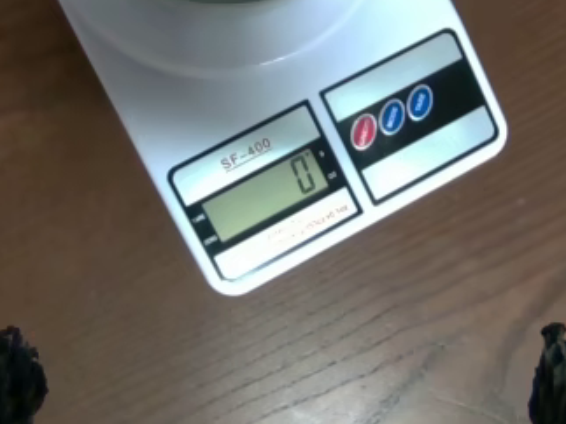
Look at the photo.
fingertip distance (the scale at pixel [305, 102]) (inches)	6
